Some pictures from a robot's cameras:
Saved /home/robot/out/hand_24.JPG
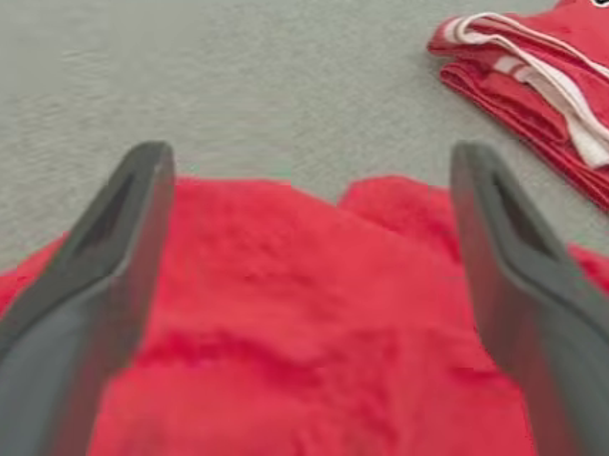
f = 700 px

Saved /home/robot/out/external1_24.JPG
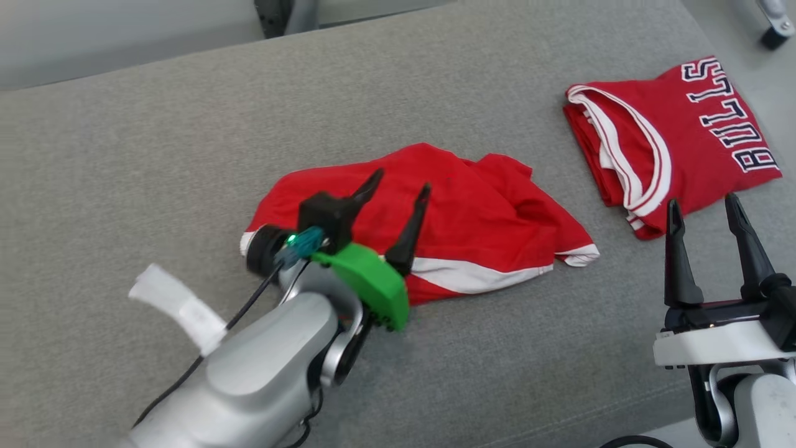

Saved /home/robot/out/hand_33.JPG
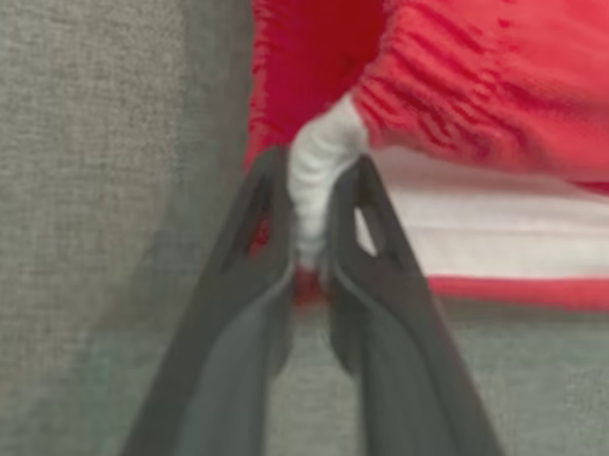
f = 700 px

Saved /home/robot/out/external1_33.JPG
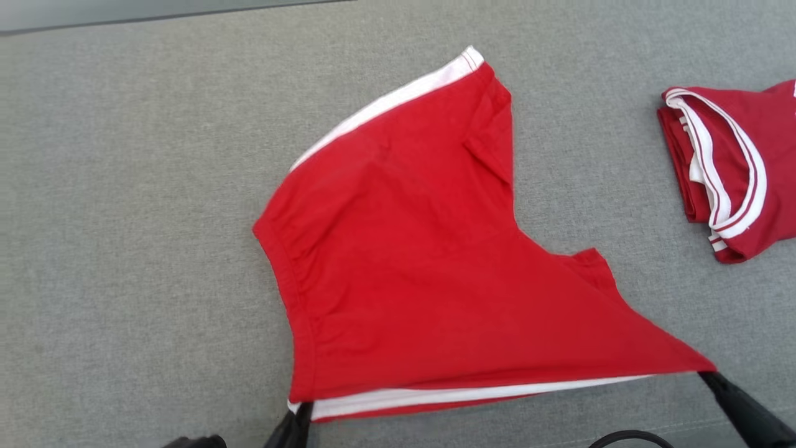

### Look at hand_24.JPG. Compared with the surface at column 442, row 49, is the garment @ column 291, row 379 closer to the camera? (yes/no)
Yes

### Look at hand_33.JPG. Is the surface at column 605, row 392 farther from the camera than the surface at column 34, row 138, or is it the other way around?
I think the surface at column 605, row 392.

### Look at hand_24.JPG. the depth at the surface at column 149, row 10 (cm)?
Around 33.8 cm.

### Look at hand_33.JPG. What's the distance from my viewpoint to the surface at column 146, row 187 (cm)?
Close to 12.9 cm.

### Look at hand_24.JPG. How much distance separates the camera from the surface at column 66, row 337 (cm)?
7.6 cm or so.

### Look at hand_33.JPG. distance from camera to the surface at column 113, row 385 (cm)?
About 12.5 cm from the camera.

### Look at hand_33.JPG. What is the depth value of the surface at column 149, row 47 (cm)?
Depth: 13.1 cm.

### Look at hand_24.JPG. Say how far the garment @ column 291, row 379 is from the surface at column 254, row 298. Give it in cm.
Looks like 2.4 cm.

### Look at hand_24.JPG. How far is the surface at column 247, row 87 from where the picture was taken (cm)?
The camera is 30.7 cm from the surface at column 247, row 87.

